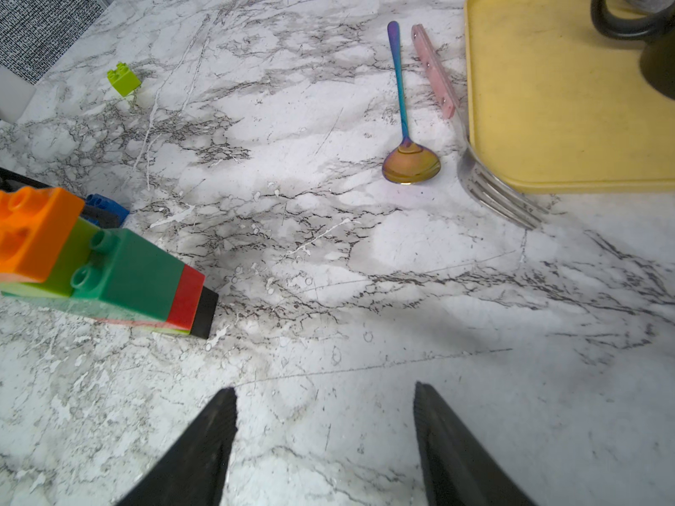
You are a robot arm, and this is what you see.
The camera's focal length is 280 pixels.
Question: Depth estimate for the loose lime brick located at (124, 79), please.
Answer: Roughly 37.1cm.

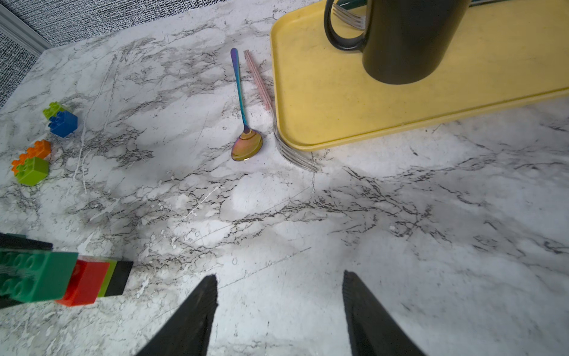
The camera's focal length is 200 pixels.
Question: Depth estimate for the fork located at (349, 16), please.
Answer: Roughly 26.7cm.

